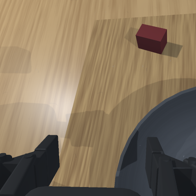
Report the horizontal and vertical correction that brings the gripper in line with the block located at column 152, row 38. Answer in centimetres. Round it.

5 cm to the right and 9 cm up

how far ahead along the gripper direction is the block located at column 152, row 38
Answer in centimetres. Round it.

13 cm

